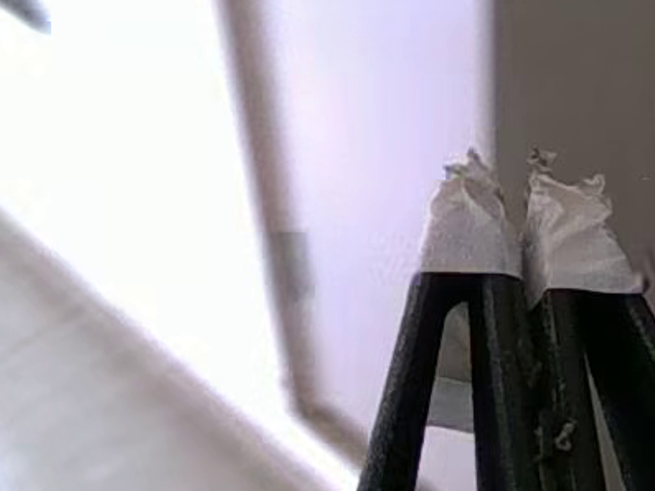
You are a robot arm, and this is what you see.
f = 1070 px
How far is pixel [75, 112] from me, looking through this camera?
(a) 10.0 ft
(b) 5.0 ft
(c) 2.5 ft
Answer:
b
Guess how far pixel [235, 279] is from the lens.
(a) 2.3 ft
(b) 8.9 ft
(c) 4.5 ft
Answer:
c
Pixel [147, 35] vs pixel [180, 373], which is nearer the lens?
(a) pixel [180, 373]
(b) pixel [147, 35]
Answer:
b
